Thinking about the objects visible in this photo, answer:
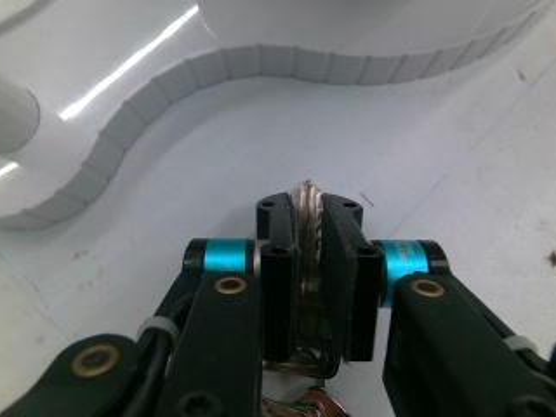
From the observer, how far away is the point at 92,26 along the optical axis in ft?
0.358

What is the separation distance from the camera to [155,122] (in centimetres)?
11.8

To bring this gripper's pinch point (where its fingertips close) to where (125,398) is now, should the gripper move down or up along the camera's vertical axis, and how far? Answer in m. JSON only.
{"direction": "down", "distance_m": 0.019}

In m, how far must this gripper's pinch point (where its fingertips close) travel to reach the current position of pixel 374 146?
0.035

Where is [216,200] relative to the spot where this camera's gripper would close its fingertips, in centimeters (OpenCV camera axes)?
(-2.6, -1.0, 0.1)

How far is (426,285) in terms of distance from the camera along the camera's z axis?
7.1 centimetres

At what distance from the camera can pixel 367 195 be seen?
0.378 feet

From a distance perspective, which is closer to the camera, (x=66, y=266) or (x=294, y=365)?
(x=294, y=365)

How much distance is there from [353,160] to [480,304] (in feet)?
0.191

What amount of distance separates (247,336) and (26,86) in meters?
0.100

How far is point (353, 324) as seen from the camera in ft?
0.256

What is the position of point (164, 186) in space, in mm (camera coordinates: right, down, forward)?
(-35, -7, 116)

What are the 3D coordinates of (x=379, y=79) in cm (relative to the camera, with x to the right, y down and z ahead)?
(3.2, -4.0, 11.8)

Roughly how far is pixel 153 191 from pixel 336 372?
0.239 feet

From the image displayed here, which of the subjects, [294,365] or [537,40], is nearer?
[294,365]

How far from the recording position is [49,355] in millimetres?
108

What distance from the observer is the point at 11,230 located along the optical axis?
0.112 metres

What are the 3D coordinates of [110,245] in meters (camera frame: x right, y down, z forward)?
(-0.051, 0.011, 0.113)

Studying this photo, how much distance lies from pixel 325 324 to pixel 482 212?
0.062 metres

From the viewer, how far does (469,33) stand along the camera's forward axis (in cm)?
11.0

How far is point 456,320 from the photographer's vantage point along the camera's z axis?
0.061m

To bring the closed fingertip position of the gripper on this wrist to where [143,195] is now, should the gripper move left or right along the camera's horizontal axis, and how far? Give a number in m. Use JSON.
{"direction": "left", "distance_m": 0.048}

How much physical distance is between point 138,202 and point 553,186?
12.7cm
